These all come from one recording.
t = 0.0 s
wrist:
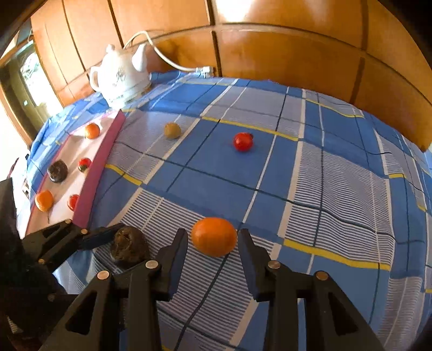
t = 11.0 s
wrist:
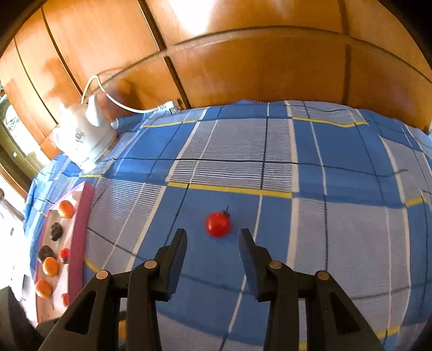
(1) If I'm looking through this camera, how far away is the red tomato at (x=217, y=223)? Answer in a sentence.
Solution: The red tomato at (x=217, y=223) appears at a camera distance of 0.157 meters.
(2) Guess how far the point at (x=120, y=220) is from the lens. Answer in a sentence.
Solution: The distance between the lens and the point at (x=120, y=220) is 0.213 meters.
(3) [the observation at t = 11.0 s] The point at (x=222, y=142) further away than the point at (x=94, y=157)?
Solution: nope
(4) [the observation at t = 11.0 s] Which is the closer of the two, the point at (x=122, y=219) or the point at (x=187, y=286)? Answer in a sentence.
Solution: The point at (x=122, y=219) and the point at (x=187, y=286) differ in depth, and the closer of them is the point at (x=187, y=286).
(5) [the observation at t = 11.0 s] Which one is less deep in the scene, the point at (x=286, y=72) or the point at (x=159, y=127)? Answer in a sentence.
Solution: Comparing how far the point at (x=286, y=72) and the point at (x=159, y=127) are from the camera, the nearer is the point at (x=286, y=72).
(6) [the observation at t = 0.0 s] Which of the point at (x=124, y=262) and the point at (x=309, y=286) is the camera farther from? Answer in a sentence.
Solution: Between the point at (x=124, y=262) and the point at (x=309, y=286), the object deeper in the scene is the point at (x=124, y=262).
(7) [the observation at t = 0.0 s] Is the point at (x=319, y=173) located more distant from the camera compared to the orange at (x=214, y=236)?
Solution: yep
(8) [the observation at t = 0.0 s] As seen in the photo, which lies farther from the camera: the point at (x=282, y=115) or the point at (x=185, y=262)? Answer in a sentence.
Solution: Of the point at (x=282, y=115) and the point at (x=185, y=262), the camera is farther from the point at (x=282, y=115).
